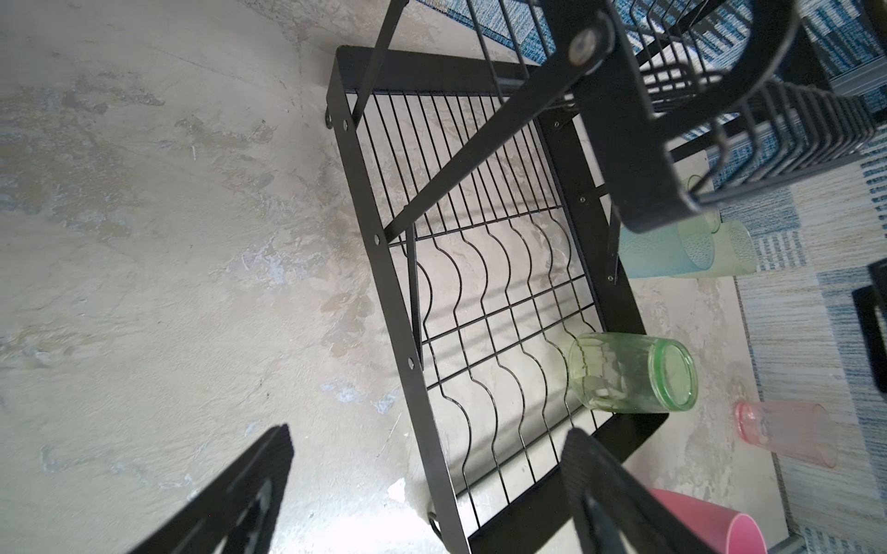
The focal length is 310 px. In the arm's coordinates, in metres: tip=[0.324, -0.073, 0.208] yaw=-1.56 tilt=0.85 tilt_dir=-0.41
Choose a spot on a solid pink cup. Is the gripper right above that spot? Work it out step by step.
Solid pink cup: at (728, 529)
Going straight down, the gripper lands at: (325, 395)
Offset right in the image ~ 0.374 m
Offset up in the image ~ -0.122 m
Image right, in the arm's axes = (cos(yaw), sin(yaw)) = (cos(-1.56), sin(-1.56)) = (0.011, -1.000)
Image up, in the arm's axes = (-sin(yaw), cos(yaw)) = (1.000, 0.011)
Move = offset right * image right + offset up * image up = 0.374 * (0.011, -1.000) + (-0.122) * (1.000, 0.011) = (-0.118, -0.375) m
Goal = tip + move = (0.324, -0.073) + (-0.118, -0.375) = (0.206, -0.448) m
Length of the move = sqrt((-0.118)**2 + (-0.375)**2) = 0.393 m
Lined up (within 0.02 m)? 0.393 >= 0.02, so no
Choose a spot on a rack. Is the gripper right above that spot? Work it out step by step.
Rack: at (491, 239)
Going straight down, the gripper lands at: (325, 395)
Offset right in the image ~ 0.161 m
Offset up in the image ~ 0.148 m
Image right, in the arm's axes = (cos(yaw), sin(yaw)) = (cos(-1.56), sin(-1.56)) = (0.011, -1.000)
Image up, in the arm's axes = (-sin(yaw), cos(yaw)) = (1.000, 0.011)
Move = offset right * image right + offset up * image up = 0.161 * (0.011, -1.000) + 0.148 * (1.000, 0.011) = (0.150, -0.159) m
Goal = tip + move = (0.324, -0.073) + (0.150, -0.159) = (0.474, -0.232) m
Length of the move = sqrt(0.150**2 + (-0.159)**2) = 0.219 m
Lined up (within 0.02 m)? 0.219 >= 0.02, so no
